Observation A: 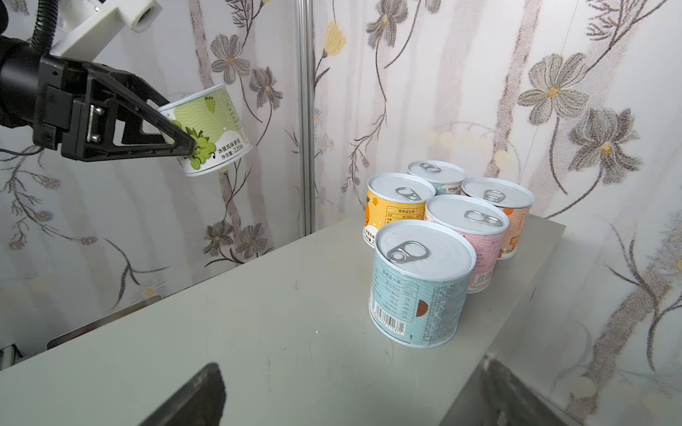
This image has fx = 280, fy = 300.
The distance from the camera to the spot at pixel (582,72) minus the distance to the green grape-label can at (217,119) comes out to 13.3cm.
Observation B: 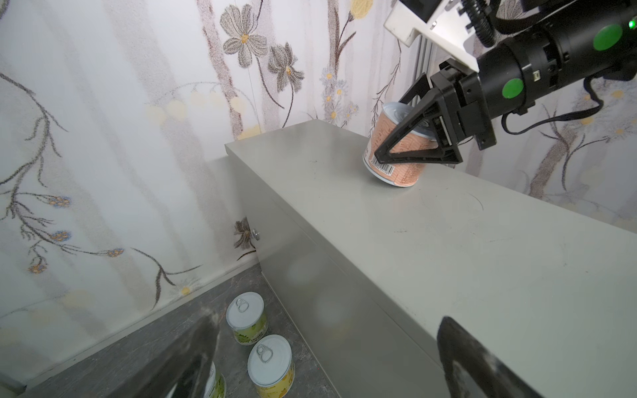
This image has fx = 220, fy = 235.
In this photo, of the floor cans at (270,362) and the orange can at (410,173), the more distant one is the floor cans.
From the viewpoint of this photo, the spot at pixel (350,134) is 41.6cm away.
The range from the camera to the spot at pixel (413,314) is 14.3cm.
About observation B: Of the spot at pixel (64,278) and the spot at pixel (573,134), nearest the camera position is the spot at pixel (64,278).
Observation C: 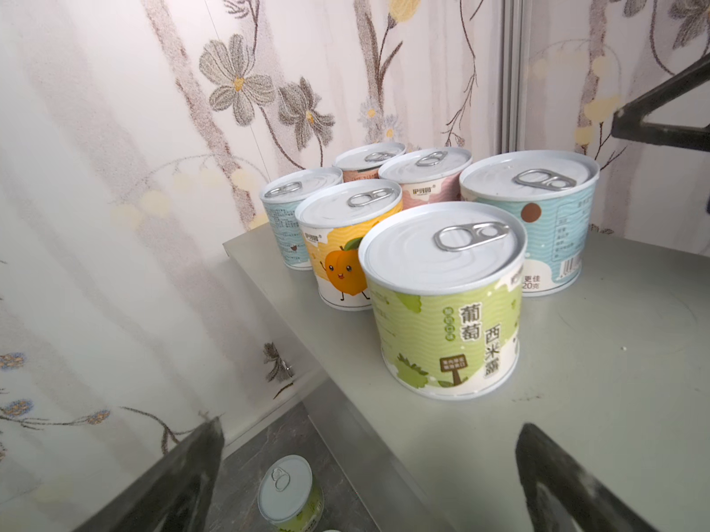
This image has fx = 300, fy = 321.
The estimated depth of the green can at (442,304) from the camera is 11.2cm.
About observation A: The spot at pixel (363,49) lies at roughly 68.2cm from the camera.
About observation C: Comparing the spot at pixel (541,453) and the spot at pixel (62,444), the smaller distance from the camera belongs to the spot at pixel (541,453).
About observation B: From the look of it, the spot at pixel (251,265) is 63.6cm from the camera.
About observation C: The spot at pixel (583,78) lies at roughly 57.9cm from the camera.
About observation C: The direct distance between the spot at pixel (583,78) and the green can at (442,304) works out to 73.5cm.
